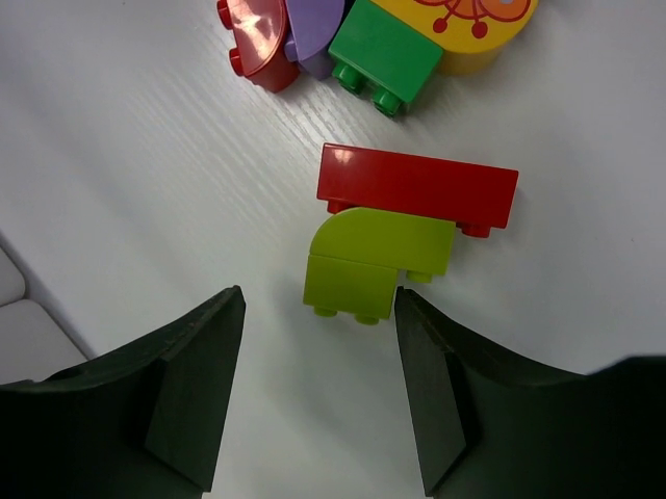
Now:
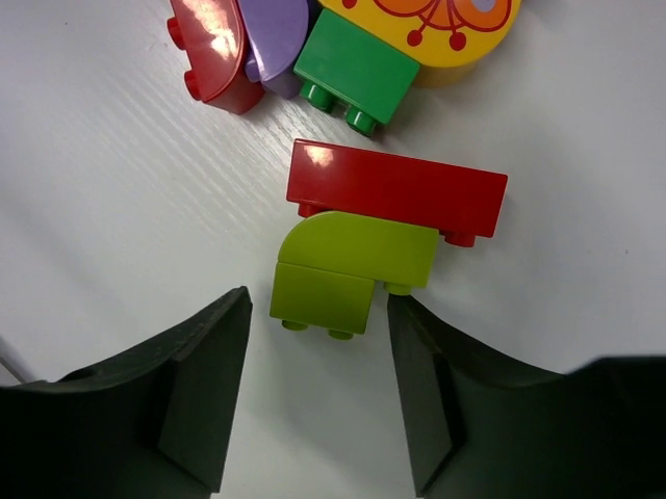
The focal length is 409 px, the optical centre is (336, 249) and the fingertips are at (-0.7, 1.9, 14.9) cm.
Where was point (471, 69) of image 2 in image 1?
[492, 58]
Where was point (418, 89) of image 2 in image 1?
[441, 76]
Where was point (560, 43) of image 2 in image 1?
[578, 37]
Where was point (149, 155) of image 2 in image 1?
[190, 127]
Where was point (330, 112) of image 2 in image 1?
[358, 93]
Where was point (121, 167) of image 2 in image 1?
[164, 137]
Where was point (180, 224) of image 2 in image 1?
[214, 192]
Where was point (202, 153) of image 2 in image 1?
[238, 127]
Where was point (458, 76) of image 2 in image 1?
[479, 65]
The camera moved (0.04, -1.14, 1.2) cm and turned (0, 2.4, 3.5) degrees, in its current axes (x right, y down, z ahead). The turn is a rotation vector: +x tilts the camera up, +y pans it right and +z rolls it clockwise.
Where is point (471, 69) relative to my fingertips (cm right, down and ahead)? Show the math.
Same point in image 1: (492, 58)
Lens distortion: small
Corrected for the turn = (492, 58) rotated by (0, -2.4, -3.5) degrees = (461, 52)
Parallax in y = 52 - 69 = -17 px
Pixels from centre = 52 - 249 = -197 px
Depth = (focal length * move down - pixels from centre * move ahead) / parallax = (409 * (-1.14) - (-197) * 1.2) / (-17) = (-466.26 - (-236.4)) / (-17) = -229.86 / (-17) = 13.5 cm
Right of the camera = (x - centre x) * depth / focal length = (471 - 336) * 13.5 / 409 = 4.5 cm
Down from the camera = (y - centre y) * depth / focal length = (69 - 249) * 13.5 / 409 = -5.9 cm
Offset = (right, down, depth) - fingertips = (4.5, -5.9, 13.5) - (-0.7, 1.9, 14.9) = (5.2, -7.8, -1.4) cm
Between the fingers? no
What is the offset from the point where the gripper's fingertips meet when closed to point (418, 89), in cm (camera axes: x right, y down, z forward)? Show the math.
Same point in image 1: (441, 76)
Lens distortion: small, but the shift is too small to rely on once the turn is undone
Estimated depth: about 14.5 cm
Right of the camera = (x - centre x) * depth / focal length = (418 - 336) * 14.5 / 409 = 2.9 cm
Down from the camera = (y - centre y) * depth / focal length = (89 - 249) * 14.5 / 409 = -5.7 cm
Offset = (right, down, depth) - fingertips = (2.9, -5.7, 14.5) - (-0.7, 1.9, 14.9) = (3.6, -7.6, -0.4) cm
Between the fingers? no
